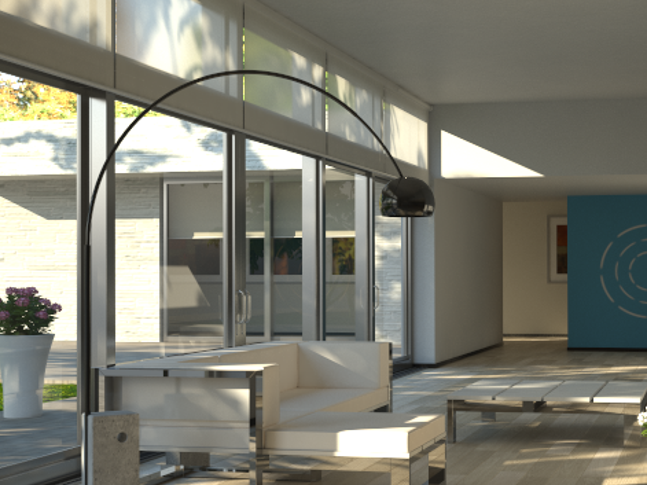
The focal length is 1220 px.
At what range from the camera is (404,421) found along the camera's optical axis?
583 cm

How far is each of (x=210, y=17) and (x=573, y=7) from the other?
107 inches

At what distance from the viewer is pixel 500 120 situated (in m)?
13.8

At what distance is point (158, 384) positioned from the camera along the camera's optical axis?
5.78 m

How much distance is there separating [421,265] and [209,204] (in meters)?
6.19

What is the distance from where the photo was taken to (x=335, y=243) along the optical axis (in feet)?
36.6

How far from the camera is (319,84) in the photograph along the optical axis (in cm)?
1024

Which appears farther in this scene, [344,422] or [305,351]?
[305,351]

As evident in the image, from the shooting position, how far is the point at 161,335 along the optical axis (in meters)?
7.51

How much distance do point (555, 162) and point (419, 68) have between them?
275 centimetres

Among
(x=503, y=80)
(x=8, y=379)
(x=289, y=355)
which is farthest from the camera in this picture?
(x=503, y=80)

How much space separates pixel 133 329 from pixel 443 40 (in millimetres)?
4326

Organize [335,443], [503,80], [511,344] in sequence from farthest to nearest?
[511,344]
[503,80]
[335,443]

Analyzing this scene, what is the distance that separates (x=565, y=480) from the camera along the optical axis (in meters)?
6.23

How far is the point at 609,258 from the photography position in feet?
55.0

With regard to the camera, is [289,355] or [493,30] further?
[493,30]

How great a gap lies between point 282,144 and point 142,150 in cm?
238

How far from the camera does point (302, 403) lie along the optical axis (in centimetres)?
673

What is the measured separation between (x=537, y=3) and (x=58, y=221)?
158 inches

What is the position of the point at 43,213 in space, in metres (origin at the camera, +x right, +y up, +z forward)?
(-1.42, 0.15, 6.43)

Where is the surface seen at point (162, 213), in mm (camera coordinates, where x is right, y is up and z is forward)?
(-966, 173, 7545)

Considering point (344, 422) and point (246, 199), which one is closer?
point (344, 422)

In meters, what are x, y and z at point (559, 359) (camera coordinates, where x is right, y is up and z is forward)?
(3.00, -1.49, 15.28)
